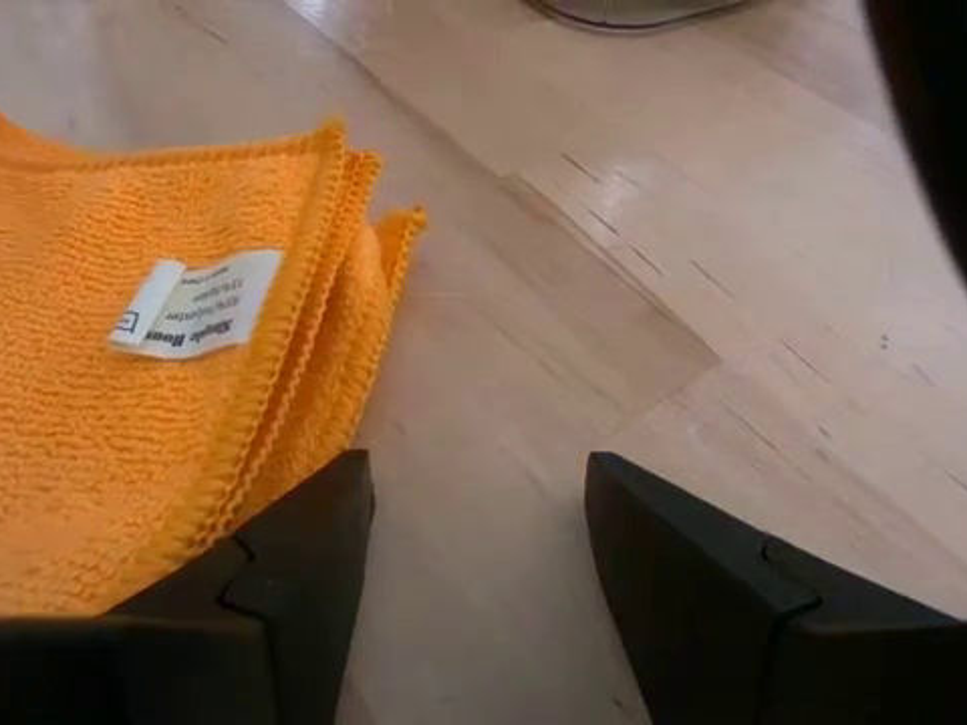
Relative to where the gripper currently aims, the white label at pixel (198, 303) lies 0.055 meters to the left and 0.023 meters up.
The white label at pixel (198, 303) has a depth from the camera of 0.126 meters.
